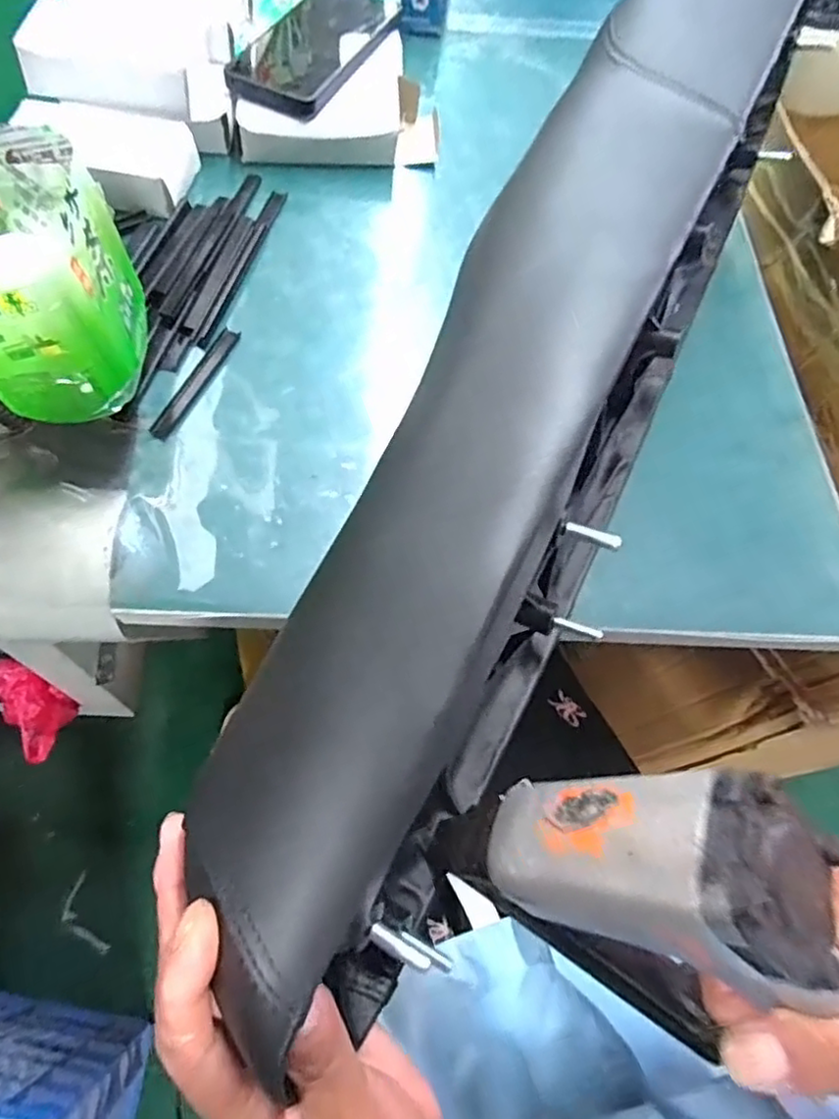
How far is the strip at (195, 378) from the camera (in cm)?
41.0
